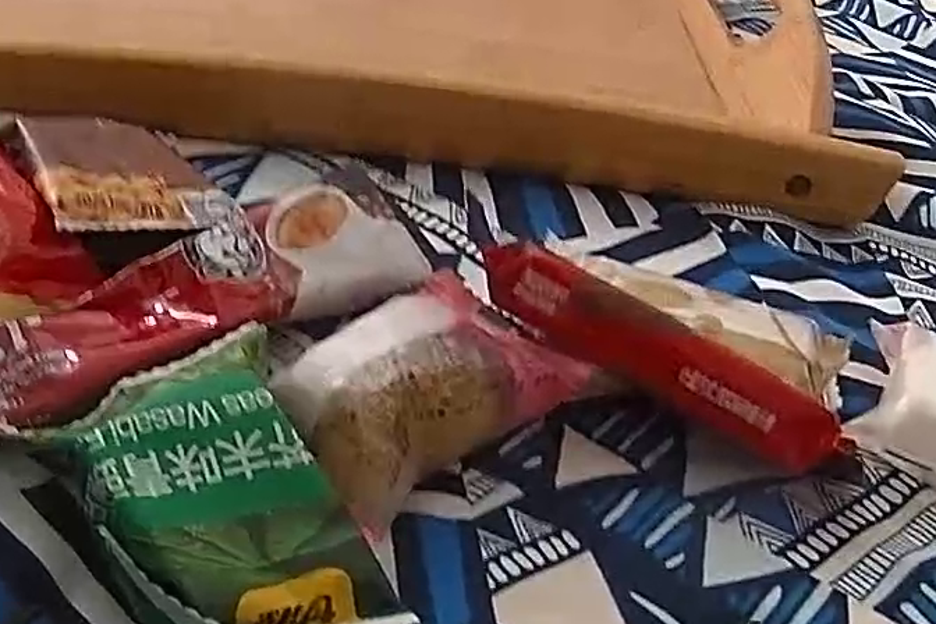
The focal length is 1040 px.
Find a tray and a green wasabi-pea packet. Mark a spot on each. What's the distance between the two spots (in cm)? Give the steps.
Tray: pixel (315, 6), depth ≈ 36.4 cm
Green wasabi-pea packet: pixel (222, 528), depth ≈ 15.8 cm
Gap in the image plane ≈ 15.8 cm
Depth gap = 36.4 − 15.8 = 20.6 cm
Straight-line distance = √(gap in the image plane² + depth gap²) = √(15.8² + 20.6²) = 26.0 cm
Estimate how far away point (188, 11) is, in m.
0.35
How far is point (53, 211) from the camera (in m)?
0.21
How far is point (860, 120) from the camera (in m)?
0.34
